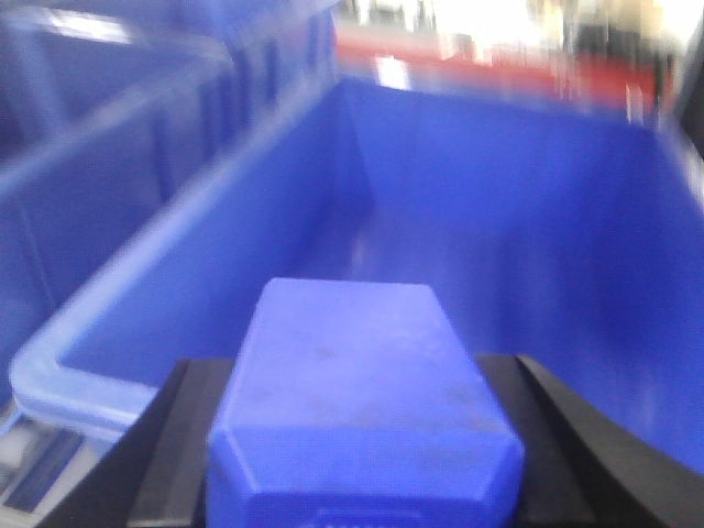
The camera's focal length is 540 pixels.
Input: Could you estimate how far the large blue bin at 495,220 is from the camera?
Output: 63.9 cm
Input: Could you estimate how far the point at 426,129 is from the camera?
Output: 60.4 cm
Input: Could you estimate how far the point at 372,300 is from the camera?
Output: 11.0 cm
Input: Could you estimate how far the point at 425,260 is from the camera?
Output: 59.9 cm
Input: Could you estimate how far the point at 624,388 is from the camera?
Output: 44.8 cm
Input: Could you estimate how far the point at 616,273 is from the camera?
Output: 53.4 cm
